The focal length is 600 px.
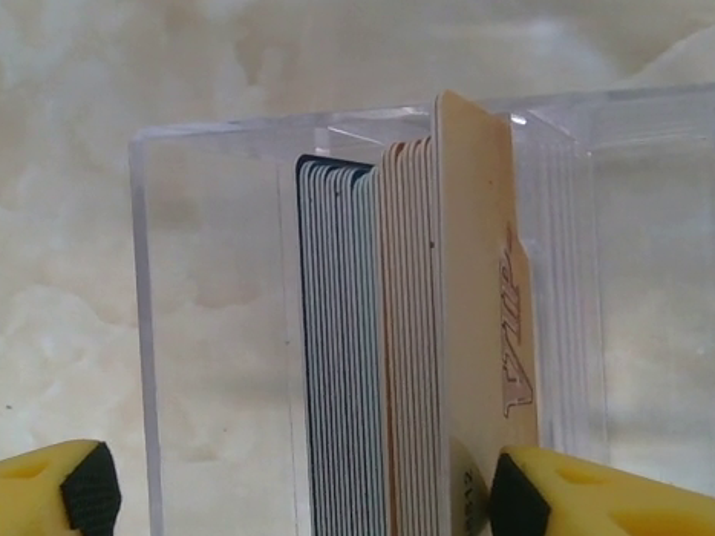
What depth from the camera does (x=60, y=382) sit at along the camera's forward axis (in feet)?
0.594

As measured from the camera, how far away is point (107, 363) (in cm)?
17.8

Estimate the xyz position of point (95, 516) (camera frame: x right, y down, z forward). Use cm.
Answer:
(-3.8, 3.6, 8.4)

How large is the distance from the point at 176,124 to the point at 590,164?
0.365 ft

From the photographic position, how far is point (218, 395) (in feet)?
0.560

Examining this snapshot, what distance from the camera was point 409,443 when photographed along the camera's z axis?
0.090 metres

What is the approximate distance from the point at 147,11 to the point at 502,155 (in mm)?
122

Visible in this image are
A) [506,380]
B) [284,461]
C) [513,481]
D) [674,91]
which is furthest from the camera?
[284,461]

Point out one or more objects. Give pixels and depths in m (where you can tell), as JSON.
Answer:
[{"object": "clear card holder", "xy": [645, 279]}, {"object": "credit cards", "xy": [354, 388], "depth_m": 0.094}]

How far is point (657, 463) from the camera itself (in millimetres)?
150

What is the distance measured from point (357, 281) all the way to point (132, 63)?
122mm

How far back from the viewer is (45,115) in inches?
7.04

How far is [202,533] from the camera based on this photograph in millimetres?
173

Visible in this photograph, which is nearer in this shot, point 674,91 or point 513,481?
point 513,481

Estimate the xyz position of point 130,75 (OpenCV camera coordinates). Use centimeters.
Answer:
(-6.8, -5.7, 17.3)

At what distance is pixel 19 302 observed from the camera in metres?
0.183

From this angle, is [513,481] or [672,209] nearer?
[513,481]

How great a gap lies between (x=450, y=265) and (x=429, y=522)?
0.038m
